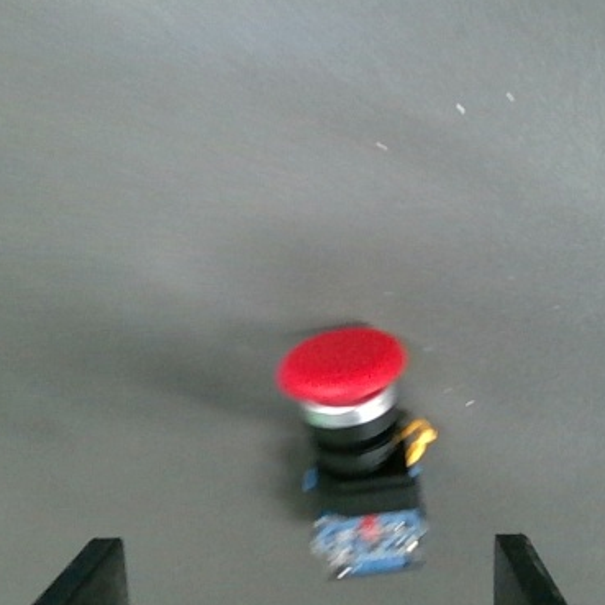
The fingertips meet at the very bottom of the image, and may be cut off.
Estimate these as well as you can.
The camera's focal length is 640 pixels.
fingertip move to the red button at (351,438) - 0.4 in right, 1.2 in up, 1.2 in forward
